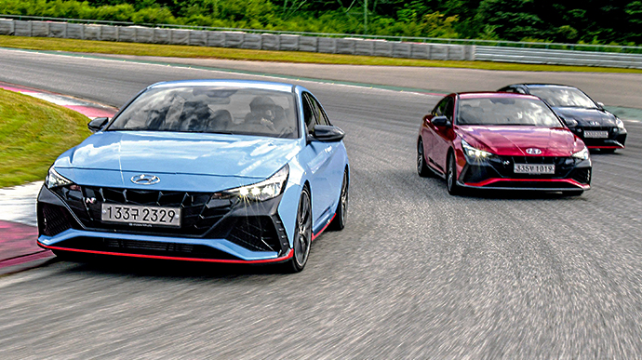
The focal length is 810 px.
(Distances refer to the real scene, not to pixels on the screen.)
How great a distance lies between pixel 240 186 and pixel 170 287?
2.68 feet

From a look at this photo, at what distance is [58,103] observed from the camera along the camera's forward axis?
20119 mm

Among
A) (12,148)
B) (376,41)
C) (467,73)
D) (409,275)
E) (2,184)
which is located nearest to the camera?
(409,275)

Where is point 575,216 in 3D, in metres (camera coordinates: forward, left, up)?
(9.28, -2.92, -0.42)

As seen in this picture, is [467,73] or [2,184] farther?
[467,73]

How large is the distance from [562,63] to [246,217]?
1537 inches

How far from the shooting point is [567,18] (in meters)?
56.2

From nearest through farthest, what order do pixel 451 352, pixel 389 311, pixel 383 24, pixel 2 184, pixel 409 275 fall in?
1. pixel 451 352
2. pixel 389 311
3. pixel 409 275
4. pixel 2 184
5. pixel 383 24

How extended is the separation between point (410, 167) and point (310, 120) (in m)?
6.76

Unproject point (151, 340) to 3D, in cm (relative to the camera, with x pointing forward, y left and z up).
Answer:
(422, 89, -84)

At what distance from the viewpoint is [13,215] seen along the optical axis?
761cm

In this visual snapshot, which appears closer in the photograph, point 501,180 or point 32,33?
point 501,180

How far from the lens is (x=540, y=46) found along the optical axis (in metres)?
42.5

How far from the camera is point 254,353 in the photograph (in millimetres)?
4121

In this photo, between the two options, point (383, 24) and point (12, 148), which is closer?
point (12, 148)

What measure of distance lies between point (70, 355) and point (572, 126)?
14027 mm

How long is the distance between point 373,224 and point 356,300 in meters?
3.14

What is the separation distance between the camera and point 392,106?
25051mm

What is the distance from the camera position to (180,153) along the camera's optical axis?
5.88m

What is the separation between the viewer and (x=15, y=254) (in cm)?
610

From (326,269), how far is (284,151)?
961mm

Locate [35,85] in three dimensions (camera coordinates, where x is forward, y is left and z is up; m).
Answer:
(25.36, 8.94, 2.98)

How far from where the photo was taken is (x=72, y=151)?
6078 mm
